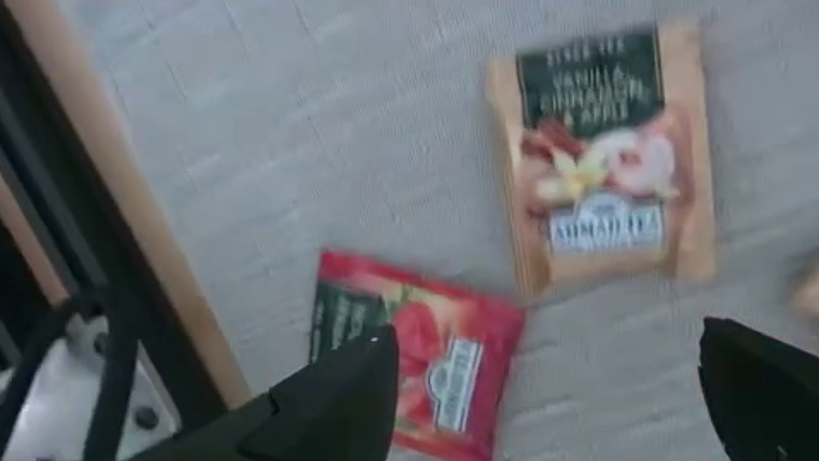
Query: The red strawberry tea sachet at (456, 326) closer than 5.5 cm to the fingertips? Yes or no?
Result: no
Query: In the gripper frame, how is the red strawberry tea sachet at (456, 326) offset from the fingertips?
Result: 2.3 cm left / 3.9 cm down / 7.4 cm forward
